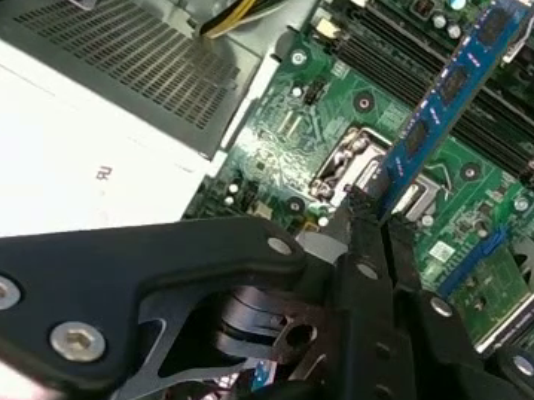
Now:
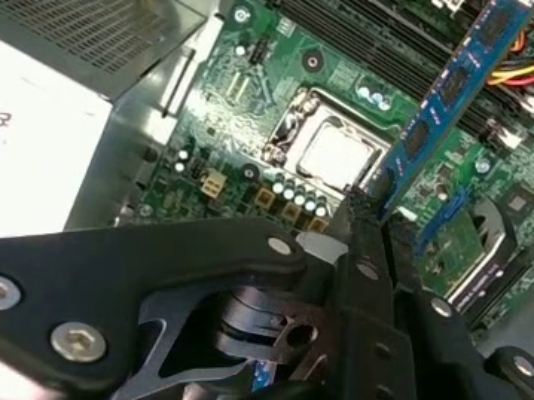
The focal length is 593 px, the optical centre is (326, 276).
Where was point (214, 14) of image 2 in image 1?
[270, 54]
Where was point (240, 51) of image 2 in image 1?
[296, 92]
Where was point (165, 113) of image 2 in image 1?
[218, 149]
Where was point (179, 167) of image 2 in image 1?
[229, 200]
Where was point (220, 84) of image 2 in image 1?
[273, 121]
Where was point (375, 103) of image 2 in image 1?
hidden
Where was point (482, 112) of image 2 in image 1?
[524, 154]
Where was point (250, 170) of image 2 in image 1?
[296, 203]
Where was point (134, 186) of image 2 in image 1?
hidden
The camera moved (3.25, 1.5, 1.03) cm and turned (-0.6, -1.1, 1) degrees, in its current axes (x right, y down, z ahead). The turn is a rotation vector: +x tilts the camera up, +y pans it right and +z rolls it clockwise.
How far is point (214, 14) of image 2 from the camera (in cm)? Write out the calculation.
Same point in image 1: (270, 54)
Lens distortion: small
Without the rotation = (270, 54) rotated by (0.6, 1.1, -1) degrees = (277, 48)
Shift in x = 277 − 214 = 63 px
Pixels from centre = 277 − 326 = -49 px
Depth = (focal length × move right − pixels from centre × move ahead) / shift = (593 × 3.25 − (-49) × 1.03) / 63 = (1927.25 − (-50.47)) / 63 = 1977.72 / 63 = 31.4 cm
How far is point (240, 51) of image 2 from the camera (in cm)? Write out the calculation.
Same point in image 1: (296, 92)
Lens distortion: small
Without the rotation = (296, 92) rotated by (0.6, 1.1, -1) degrees = (304, 86)
Shift in x = 304 − 240 = 64 px
Pixels from centre = 304 − 326 = -22 px
Depth = (focal length × move right − pixels from centre × move ahead) / shift = (593 × 3.25 − (-22) × 1.03) / 64 = (1927.25 − (-22.66)) / 64 = 1949.91 / 64 = 30.5 cm
